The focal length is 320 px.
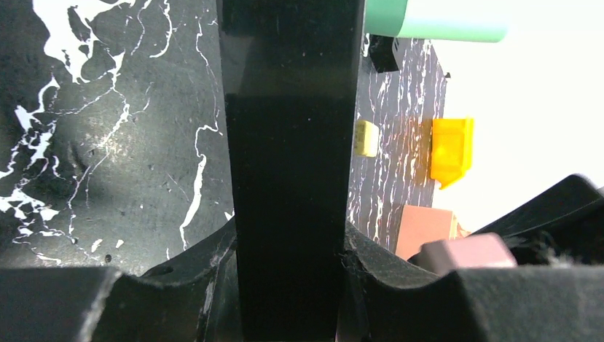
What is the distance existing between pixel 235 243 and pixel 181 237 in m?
0.12

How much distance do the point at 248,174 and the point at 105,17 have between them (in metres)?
0.13

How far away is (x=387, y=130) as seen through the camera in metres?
0.51

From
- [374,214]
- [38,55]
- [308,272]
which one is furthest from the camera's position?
[374,214]

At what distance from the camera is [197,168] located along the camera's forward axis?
0.21m

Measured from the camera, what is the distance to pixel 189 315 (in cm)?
5.3

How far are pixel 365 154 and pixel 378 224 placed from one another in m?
0.17

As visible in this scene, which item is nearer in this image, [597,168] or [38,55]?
[38,55]

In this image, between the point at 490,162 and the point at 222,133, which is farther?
the point at 490,162

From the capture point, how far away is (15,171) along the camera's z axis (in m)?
0.13

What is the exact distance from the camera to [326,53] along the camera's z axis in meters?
0.07

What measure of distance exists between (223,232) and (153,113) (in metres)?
0.11

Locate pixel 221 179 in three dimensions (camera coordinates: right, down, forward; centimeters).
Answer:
(-5.8, 0.6, 22.5)

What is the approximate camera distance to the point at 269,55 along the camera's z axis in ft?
0.24

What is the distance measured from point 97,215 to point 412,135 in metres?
0.57

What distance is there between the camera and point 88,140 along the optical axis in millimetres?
152

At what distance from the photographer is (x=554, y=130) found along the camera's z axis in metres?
0.77

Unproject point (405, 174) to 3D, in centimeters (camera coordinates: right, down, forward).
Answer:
(19.7, 0.7, 60.5)

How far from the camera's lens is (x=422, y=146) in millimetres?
697

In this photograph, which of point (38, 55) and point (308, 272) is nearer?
point (308, 272)

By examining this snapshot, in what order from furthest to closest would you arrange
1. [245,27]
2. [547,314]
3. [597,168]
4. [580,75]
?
[580,75] → [597,168] → [245,27] → [547,314]

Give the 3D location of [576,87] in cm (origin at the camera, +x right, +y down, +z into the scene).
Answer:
(66.7, -20.3, 76.8)
